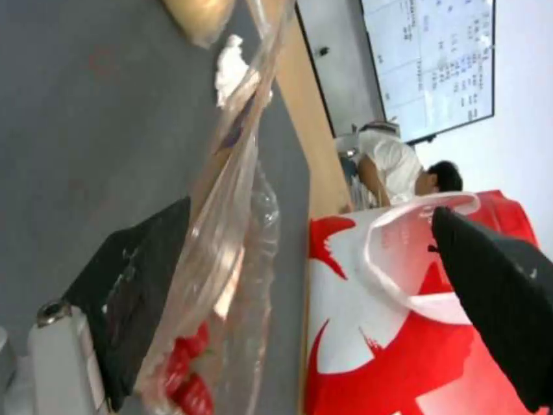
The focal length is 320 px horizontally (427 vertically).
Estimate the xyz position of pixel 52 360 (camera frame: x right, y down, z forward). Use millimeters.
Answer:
(-45, 23, 64)

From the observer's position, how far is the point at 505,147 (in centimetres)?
289.8

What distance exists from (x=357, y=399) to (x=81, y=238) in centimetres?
29.6

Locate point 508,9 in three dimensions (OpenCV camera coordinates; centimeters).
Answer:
(186.4, -119.3, 249.1)

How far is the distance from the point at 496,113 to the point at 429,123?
56.8 centimetres

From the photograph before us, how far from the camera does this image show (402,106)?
320.9 centimetres

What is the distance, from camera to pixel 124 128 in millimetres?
207

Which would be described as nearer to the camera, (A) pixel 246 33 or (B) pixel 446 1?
(A) pixel 246 33

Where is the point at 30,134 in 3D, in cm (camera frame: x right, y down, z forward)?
(-11.9, -2.6, 15.5)

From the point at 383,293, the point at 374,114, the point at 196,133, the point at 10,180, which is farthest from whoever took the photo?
the point at 374,114

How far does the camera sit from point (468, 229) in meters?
0.102

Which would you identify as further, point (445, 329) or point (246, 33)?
point (246, 33)

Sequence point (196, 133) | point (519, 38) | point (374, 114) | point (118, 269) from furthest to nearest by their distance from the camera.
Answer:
point (374, 114) > point (519, 38) > point (196, 133) > point (118, 269)

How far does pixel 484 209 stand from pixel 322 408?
24.4cm

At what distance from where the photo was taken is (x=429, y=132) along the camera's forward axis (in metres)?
3.149

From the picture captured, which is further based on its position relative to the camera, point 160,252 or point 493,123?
point 493,123

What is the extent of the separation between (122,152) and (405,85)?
3.302 meters

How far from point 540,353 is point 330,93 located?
141.63 inches

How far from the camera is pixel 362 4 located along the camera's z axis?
2.756 meters

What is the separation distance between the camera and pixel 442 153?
3105mm

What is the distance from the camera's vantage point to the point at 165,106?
0.810ft

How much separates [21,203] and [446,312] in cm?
32.1

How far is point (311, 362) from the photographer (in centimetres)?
39.9
